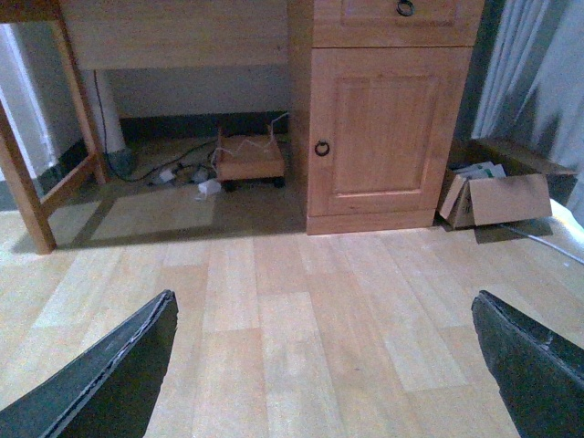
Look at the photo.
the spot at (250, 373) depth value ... 70.7 centimeters
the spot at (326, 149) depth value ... 98.6 centimeters
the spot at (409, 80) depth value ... 92.3 centimeters
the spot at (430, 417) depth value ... 62.7 centimeters
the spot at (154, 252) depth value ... 106.5 centimeters
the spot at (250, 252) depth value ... 105.2 centimeters
